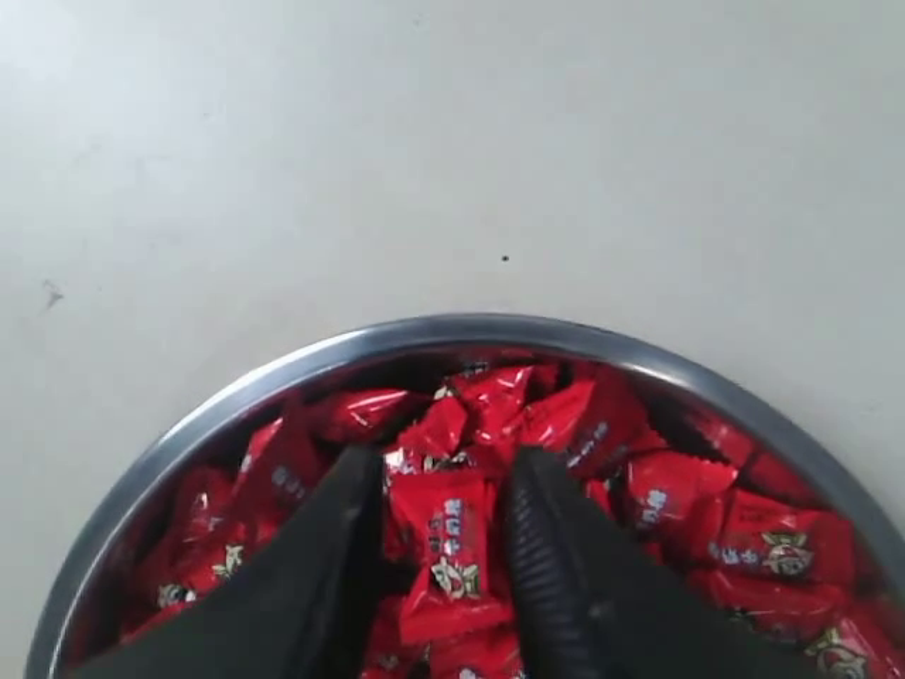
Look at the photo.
Determine if the end effector, advanced 8 cm along its pointing direction, would still be short of the steel bowl near (77, 623). (yes/no) Answer: no
Tell me the gap between the fingertips and the red candy near (740, 531). Answer: Looks like 9.8 cm.
If I wanted my jaws lined up with the steel bowl near (77, 623), how far would I slide sideways? Answer: Just about 9.4 cm to the left.
